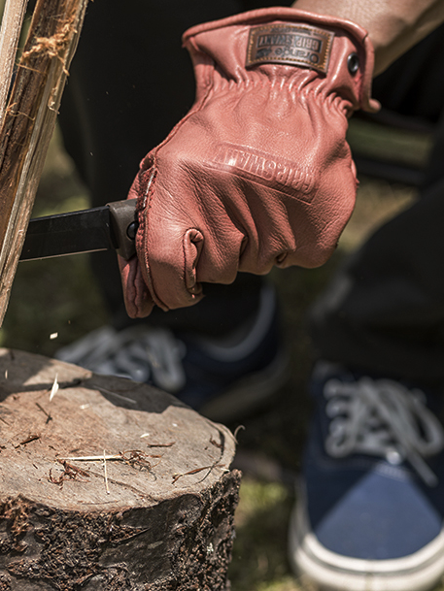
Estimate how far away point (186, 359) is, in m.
1.617
